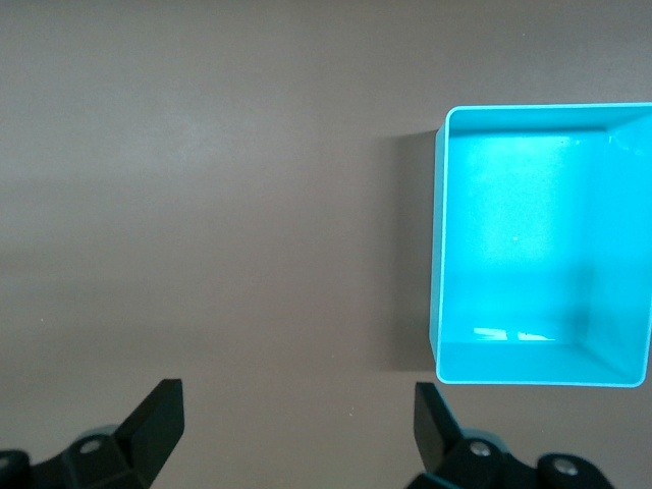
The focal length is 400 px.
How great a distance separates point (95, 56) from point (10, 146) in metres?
0.181

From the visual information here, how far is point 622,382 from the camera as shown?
1.479 feet

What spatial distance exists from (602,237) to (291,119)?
44.3 centimetres

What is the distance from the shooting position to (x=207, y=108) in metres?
0.534

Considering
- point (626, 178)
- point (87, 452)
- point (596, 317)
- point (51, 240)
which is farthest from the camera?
point (51, 240)

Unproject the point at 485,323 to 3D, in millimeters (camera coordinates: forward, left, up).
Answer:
(557, -223, -110)

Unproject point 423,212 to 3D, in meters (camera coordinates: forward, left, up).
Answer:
(0.539, -0.129, 0.046)

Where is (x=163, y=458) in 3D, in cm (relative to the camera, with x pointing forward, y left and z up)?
(13.3, 5.6, -7.3)

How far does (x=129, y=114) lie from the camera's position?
541 millimetres

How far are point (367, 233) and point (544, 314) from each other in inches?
10.78

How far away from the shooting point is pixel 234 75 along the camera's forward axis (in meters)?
0.525

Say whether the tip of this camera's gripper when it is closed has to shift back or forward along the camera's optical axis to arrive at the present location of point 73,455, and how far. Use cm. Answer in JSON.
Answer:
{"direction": "back", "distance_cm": 6.4}

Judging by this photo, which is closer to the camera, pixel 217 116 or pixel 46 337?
pixel 217 116

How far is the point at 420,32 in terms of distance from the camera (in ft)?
1.648

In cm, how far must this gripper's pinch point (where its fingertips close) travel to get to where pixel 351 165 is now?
40.9

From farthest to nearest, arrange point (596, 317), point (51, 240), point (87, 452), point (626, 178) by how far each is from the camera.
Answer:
point (51, 240) > point (596, 317) > point (626, 178) > point (87, 452)

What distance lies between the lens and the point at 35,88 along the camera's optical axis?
54.3cm

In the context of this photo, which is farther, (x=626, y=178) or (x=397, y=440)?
(x=397, y=440)

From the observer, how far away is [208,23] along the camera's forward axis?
1.694ft

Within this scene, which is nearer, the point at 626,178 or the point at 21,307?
the point at 626,178

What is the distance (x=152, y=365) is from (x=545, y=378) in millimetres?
545

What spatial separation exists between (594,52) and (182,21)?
53.2 centimetres

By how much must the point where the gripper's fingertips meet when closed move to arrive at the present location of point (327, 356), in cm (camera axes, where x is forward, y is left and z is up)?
(41.6, -0.9, -10.2)

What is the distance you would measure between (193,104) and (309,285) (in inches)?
11.67

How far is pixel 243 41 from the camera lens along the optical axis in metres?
0.517

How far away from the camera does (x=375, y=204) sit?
541 millimetres

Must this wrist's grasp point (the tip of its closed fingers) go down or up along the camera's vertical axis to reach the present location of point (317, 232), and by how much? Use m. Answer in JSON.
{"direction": "up", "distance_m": 0.078}
